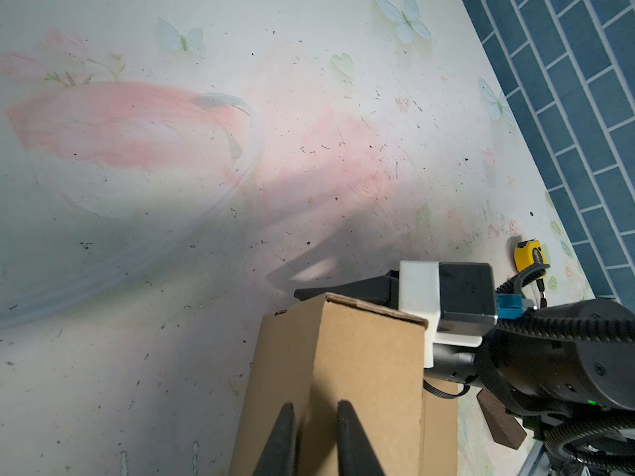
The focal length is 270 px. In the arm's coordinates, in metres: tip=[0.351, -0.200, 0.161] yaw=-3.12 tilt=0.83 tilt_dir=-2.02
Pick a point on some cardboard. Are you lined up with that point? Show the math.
Cardboard: pixel (339, 349)
Going straight down, the gripper lands at: (312, 415)
Offset right in the picture ≈ 0.011 m
Offset up in the picture ≈ 0.021 m
Picture right, in the arm's axes = (cos(yaw), sin(yaw)) = (cos(-3.12), sin(-3.12)) = (-1.000, -0.022)
Picture up, in the arm's axes = (-sin(yaw), cos(yaw)) = (0.022, -1.000)
Move = offset right × picture right + offset up × picture up = 0.011 × (-1.000, -0.022) + 0.021 × (0.022, -1.000) = (-0.011, -0.021) m
New position = tip + move = (0.351, -0.200) + (-0.011, -0.021) = (0.340, -0.221) m
Length of the move = √((-0.011)² + (-0.021)²) = 0.024 m
Lined up (within 0.02 m)? 0.024 ≥ 0.02, so no
